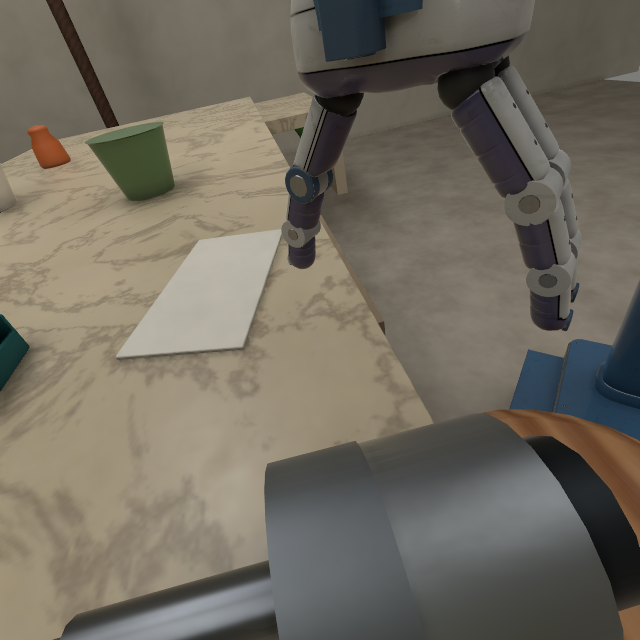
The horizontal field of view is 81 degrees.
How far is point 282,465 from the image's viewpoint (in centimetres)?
15.5

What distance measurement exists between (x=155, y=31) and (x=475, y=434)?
16.222 feet

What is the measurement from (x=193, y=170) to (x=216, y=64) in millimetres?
3875

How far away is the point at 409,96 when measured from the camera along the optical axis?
14.941 feet

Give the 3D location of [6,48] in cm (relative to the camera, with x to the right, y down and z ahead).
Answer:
(-301.6, -261.2, 359.3)

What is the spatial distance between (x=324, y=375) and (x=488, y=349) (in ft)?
4.470

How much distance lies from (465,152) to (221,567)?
13.031ft

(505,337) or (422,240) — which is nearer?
(505,337)

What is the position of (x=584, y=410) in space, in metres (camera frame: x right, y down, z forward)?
(0.655, 0.224, 0.925)

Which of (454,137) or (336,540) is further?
(454,137)

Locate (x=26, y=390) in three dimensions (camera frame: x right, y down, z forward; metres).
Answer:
(-0.295, 0.071, 0.375)

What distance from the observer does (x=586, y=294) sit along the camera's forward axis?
5.455ft

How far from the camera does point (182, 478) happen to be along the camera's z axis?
265 mm

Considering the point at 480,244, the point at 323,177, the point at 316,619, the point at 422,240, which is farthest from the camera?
the point at 422,240

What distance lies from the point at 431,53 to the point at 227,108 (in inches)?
85.05

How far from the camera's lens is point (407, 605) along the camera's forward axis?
109mm

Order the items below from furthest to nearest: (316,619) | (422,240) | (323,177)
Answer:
1. (422,240)
2. (323,177)
3. (316,619)

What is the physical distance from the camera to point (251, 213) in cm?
66.4

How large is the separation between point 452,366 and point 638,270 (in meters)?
1.076

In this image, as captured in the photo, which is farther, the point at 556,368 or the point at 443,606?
the point at 556,368

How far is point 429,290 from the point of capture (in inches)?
74.22

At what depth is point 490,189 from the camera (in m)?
2.739

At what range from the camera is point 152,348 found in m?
0.386
